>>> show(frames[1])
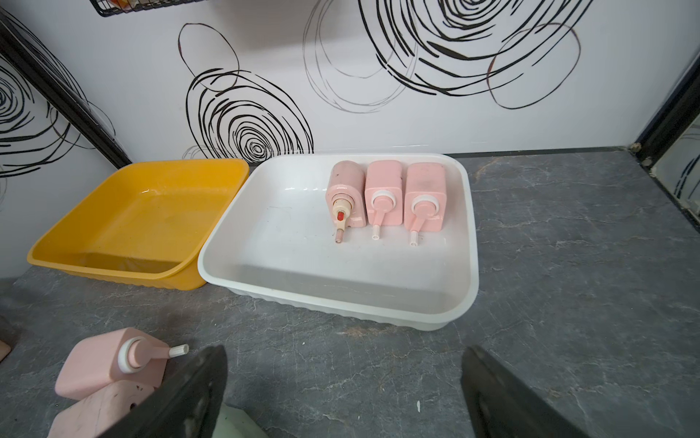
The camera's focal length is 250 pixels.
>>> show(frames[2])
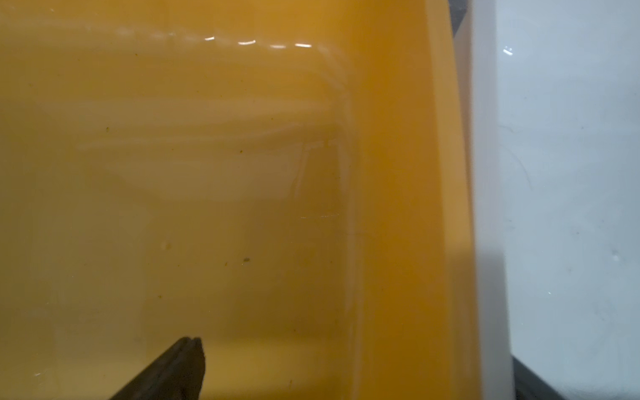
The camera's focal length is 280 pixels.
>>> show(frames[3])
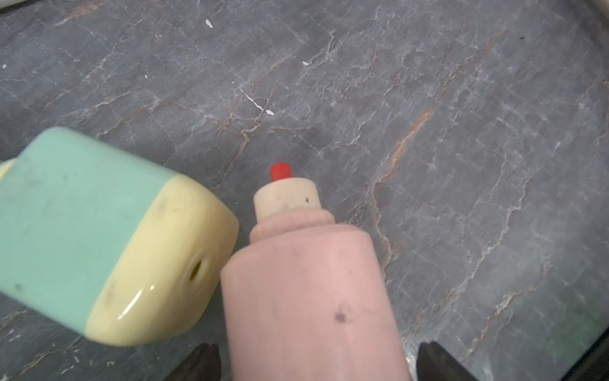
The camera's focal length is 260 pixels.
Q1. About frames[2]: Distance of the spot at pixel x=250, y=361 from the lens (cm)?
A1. 13.0

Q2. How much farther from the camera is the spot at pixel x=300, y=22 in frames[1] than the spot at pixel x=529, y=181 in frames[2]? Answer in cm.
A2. 27.1

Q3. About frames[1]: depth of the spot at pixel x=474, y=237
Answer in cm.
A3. 27.5

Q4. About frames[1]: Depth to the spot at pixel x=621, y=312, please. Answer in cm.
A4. 26.6

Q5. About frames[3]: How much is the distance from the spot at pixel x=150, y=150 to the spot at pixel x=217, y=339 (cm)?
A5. 12.1

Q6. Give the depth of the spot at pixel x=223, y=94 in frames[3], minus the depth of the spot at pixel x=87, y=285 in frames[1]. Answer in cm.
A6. -25.0

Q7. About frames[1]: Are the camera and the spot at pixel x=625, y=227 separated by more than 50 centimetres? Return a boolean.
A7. False

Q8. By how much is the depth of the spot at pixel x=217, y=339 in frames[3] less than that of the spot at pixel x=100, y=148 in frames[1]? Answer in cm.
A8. 52.1

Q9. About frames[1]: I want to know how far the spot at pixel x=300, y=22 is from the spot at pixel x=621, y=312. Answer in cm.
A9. 57.3

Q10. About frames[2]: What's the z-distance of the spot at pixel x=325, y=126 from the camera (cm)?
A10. 14.7

